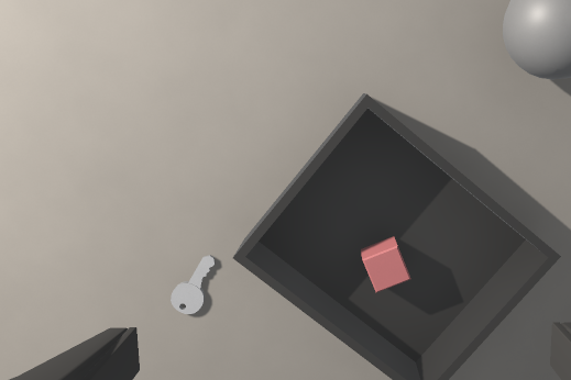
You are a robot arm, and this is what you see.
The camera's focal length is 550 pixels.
### How much space is there between your fingertips and the key? [centimetres]
22.1 cm

### How deep is the cube relative to the fingertips, in the gripper's pointing direction? [centimetres]
17.2 cm

### Give the distance from the end effector fingertips to the spot at x=264, y=26. [centimetres]
22.5 cm

### Is 28 cm more than the distance from the fingertips to the tray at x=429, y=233? (yes/no)
Yes

### Measured only along the gripper's pointing direction, how far away from the fingertips is the ball? [centimetres]
14.2 cm

### Is the cube sitting left or right of the fingertips?
Right

